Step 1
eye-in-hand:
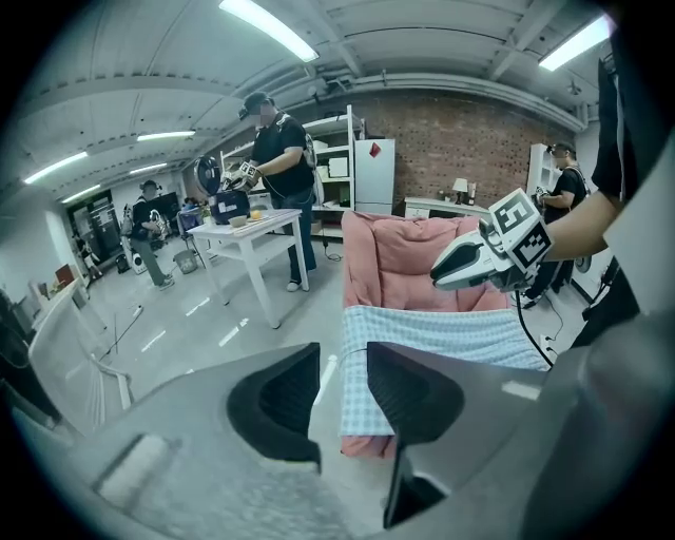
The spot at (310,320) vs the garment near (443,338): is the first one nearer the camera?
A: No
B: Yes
A
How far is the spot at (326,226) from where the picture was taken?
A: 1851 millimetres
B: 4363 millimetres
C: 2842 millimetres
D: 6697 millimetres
C
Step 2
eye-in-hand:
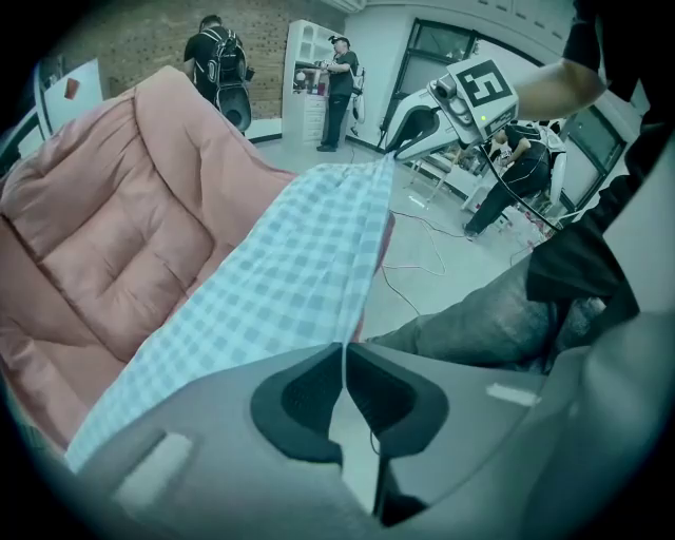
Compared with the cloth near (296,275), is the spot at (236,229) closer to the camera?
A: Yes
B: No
B
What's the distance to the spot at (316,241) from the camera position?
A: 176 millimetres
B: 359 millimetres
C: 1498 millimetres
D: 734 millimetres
A
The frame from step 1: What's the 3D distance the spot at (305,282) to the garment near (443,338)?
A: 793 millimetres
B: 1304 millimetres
B
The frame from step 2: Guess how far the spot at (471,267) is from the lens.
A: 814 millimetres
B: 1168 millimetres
B
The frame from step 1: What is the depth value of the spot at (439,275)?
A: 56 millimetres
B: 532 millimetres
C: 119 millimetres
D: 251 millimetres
D
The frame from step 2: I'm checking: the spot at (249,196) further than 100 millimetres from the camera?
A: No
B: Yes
B
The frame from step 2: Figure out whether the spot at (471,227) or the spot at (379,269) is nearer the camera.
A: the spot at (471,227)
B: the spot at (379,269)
B
